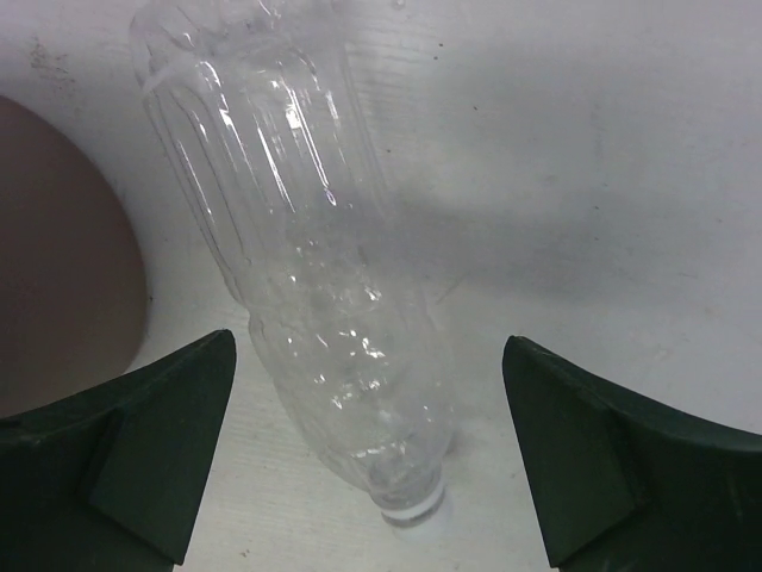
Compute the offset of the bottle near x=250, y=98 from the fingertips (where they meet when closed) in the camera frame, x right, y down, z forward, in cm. -4.3, -8.6, 1.9
